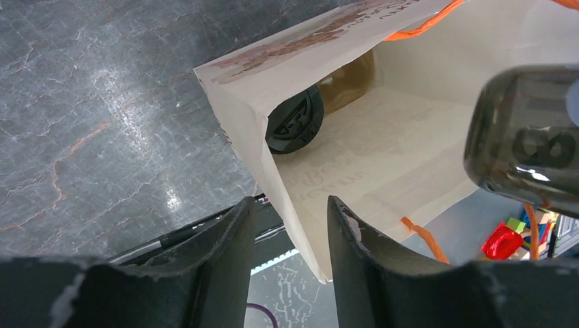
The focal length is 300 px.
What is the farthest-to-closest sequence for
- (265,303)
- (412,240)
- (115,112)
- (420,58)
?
(412,240), (265,303), (115,112), (420,58)

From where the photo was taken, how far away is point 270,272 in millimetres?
500

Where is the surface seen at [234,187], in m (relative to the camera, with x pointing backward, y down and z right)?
(-0.426, 0.033, -0.086)

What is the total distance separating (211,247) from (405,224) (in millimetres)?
147

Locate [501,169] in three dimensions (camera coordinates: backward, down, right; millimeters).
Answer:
(-135, 2, 96)

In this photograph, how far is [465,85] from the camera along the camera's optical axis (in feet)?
0.856

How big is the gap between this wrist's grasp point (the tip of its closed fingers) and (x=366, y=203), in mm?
92

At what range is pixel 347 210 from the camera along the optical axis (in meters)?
0.118

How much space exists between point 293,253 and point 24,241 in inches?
14.26

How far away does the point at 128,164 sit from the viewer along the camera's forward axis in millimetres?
362

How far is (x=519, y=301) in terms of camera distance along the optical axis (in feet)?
0.101

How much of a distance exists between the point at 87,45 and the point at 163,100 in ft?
0.295

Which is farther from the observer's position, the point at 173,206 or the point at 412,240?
the point at 412,240

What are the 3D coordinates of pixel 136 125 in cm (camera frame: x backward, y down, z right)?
(-35.1, -4.7, -18.8)

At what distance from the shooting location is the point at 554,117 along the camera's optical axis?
12.1cm

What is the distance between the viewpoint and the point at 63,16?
293 mm

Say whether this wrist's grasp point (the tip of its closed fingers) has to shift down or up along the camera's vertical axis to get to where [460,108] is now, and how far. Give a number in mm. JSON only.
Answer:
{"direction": "up", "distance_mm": 70}

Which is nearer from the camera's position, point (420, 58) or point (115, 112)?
point (420, 58)

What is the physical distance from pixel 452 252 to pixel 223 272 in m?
0.745

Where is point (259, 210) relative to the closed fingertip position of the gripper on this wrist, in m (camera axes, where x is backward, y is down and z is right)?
(-0.304, 0.052, -0.052)

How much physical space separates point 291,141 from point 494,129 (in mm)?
204

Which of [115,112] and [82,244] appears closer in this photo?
[115,112]

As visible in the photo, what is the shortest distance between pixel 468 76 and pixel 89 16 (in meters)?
0.373

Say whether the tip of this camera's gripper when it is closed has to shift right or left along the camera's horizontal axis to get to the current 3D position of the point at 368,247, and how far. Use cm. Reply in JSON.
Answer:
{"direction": "right", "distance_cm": 2.3}

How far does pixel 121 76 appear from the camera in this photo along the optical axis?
32.9cm

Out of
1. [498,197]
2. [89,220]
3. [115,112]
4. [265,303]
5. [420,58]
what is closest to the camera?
[420,58]

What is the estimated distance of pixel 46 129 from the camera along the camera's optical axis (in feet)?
1.047
